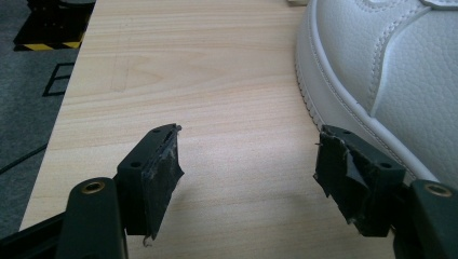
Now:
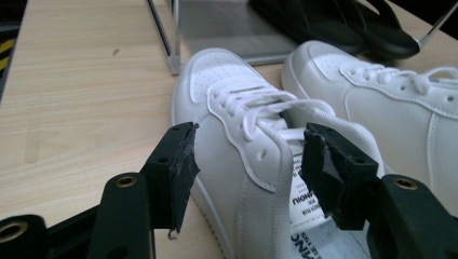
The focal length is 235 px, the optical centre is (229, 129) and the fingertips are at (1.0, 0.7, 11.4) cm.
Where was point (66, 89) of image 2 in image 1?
[158, 13]
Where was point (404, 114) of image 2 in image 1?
out of view
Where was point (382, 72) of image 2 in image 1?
out of view
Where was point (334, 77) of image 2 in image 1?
out of view
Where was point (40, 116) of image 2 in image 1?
[130, 39]
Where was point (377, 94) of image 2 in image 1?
out of view
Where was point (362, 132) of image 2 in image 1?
out of view
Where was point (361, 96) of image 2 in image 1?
out of view
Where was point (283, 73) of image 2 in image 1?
out of view
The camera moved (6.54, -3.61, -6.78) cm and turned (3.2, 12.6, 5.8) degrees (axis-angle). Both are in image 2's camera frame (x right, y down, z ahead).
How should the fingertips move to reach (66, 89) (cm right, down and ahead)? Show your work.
Same point in image 1: (158, 13)
Lens distortion: small
Without the rotation = (158, 13) rotated by (-3.2, -12.6, -5.8) degrees = (87, 29)
Disparity in y = 29 − 89 = -60 px
Pixels from centre = 29 − 129 = -100 px
Depth = (focal length × move down − pixels from centre × move ahead) ÷ disparity = (235 × (-3.61) − (-100) × (-6.78)) ÷ (-60) = (-848.35 − 678) ÷ (-60) = -1526.35 ÷ (-60) = 25.4 cm
Right of the camera ≈ -17.7 cm
Down from the camera ≈ -4.5 cm
Offset = (right, down, depth) − fingertips = (-17.7, -4.5, 25.4) − (1.0, 0.7, 11.4) = (-18.7, -5.2, 14.0) cm
Between the fingers? no
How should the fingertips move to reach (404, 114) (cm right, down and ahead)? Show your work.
Same point in image 1: out of view, so can't triangulate
Estimated depth ≈ 19.7 cm
Right of the camera ≈ 14.9 cm
Down from the camera ≈ -1.2 cm
Offset = (right, down, depth) − fingertips = (14.9, -1.2, 19.7) − (1.0, 0.7, 11.4) = (13.9, -1.9, 8.3) cm
Between the fingers? no
